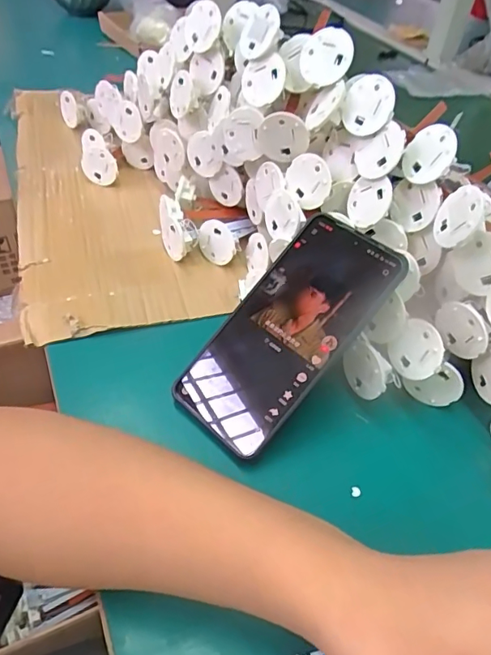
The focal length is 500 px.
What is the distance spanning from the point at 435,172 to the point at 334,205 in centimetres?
7.5

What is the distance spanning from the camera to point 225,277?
0.431 m

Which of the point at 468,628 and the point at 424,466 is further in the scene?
the point at 424,466

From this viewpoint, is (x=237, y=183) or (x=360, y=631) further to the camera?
(x=237, y=183)

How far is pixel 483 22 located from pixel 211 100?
65.2 centimetres

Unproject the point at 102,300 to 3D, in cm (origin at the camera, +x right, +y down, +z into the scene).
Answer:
(-11.3, -2.2, 39.3)

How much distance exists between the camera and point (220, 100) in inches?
16.47

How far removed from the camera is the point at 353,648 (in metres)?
0.173

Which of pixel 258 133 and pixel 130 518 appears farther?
pixel 258 133

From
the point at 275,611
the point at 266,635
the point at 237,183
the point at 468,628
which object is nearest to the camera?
the point at 468,628

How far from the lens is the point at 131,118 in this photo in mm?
494

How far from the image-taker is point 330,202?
14.52 inches

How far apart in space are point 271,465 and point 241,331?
88 mm

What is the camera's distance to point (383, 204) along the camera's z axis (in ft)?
1.117

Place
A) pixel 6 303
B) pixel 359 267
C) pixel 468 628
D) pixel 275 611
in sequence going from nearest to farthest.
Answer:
pixel 468 628, pixel 275 611, pixel 359 267, pixel 6 303

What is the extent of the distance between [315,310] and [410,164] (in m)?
0.123

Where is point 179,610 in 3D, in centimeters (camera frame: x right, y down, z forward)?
(-3.3, 14.1, 24.7)

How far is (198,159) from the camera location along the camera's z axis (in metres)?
0.447

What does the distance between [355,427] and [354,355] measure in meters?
0.048

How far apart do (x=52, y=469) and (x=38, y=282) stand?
0.222 m

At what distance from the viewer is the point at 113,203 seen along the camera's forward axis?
19.40 inches

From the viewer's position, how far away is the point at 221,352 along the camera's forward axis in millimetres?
332

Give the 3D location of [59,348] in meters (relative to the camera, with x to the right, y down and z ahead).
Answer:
(-0.137, 0.016, 0.365)
